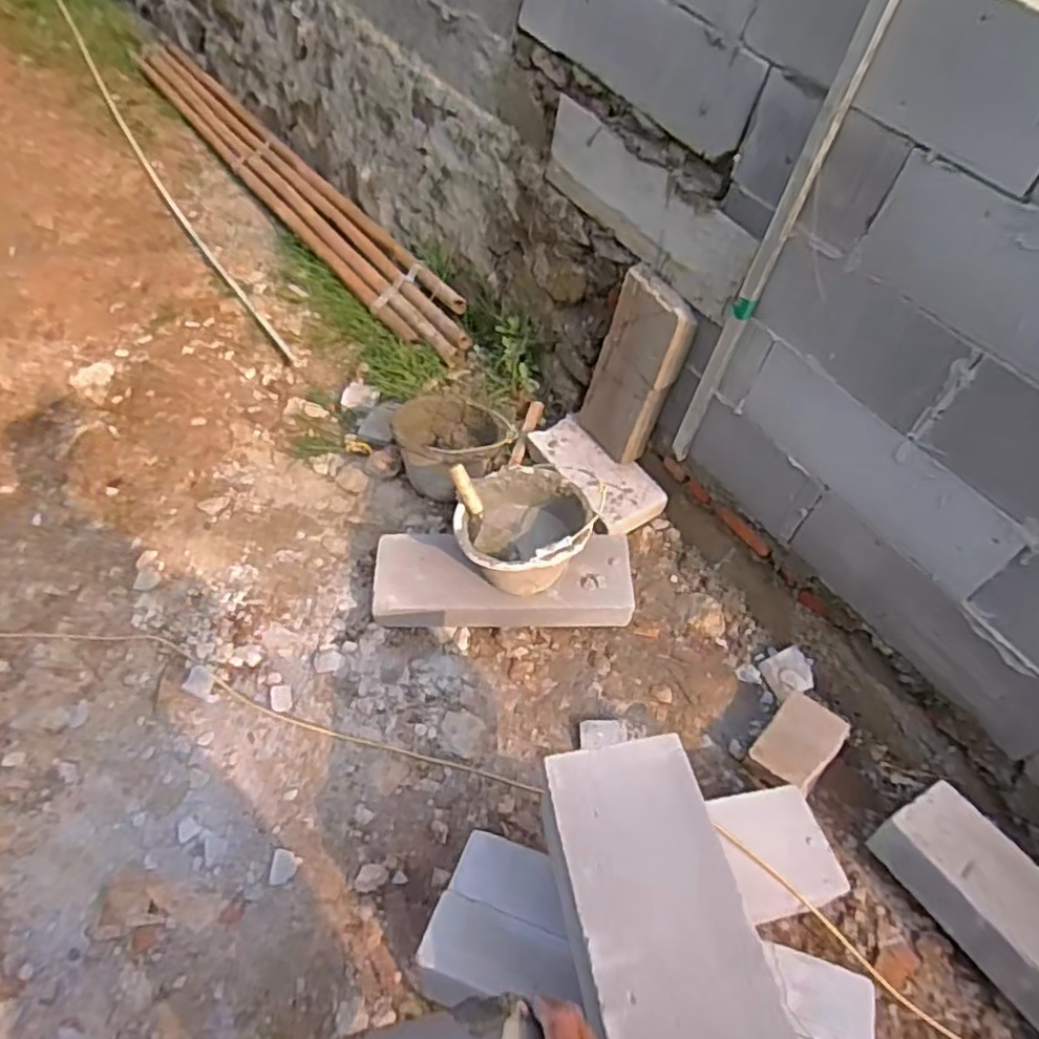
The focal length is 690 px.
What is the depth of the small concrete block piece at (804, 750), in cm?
146.8
